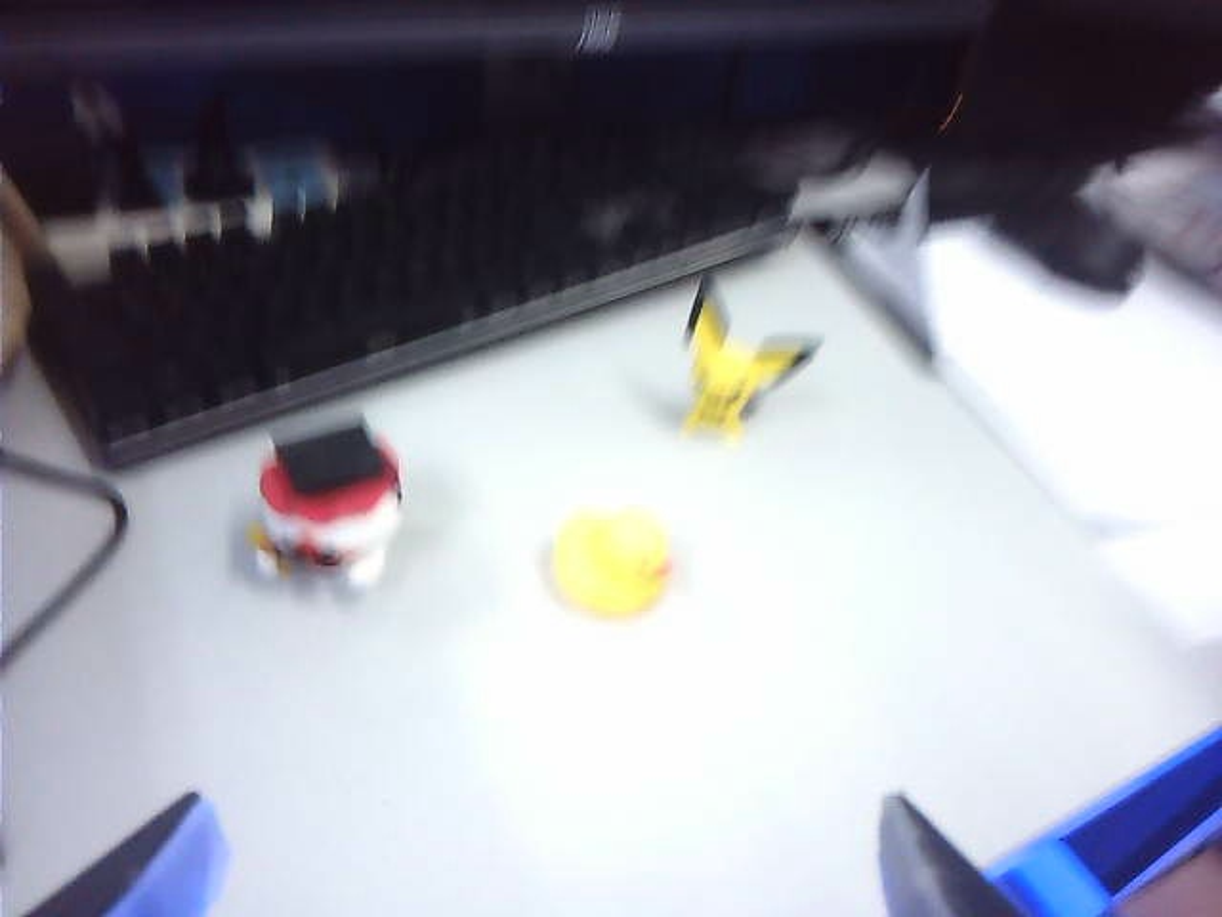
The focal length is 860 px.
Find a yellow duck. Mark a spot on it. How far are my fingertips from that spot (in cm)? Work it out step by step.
Where the fingertips would meet: at (542, 808), depth: about 9.5 cm
Yellow duck: at (608, 554), depth: about 33.9 cm
Forward = object depth - fingertip depth = 33.9 - 9.5 = 24.4 cm
Right of the fingertips: about 0.2 cm
Down from the fingertips: about -0.1 cm
Straight-line distance = sqrt(forward^2 + right^2 + down^2) = sqrt(24.4^2 + 0.2^2 + (-0.1)^2) = 24.4 cm
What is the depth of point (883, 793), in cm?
30.4
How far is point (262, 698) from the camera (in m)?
0.31
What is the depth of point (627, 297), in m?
0.51
